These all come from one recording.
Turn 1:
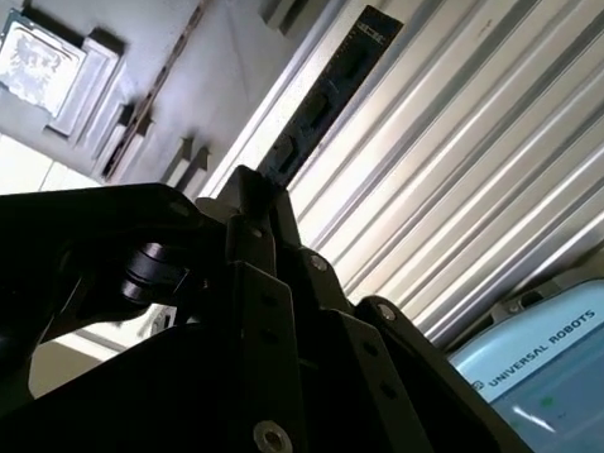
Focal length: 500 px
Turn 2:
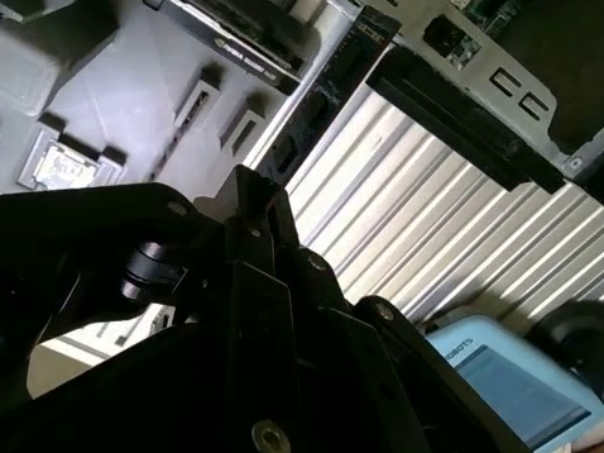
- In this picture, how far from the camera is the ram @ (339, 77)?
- Approx. 13.3cm
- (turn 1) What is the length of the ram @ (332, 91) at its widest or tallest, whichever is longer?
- Approx. 5.5cm
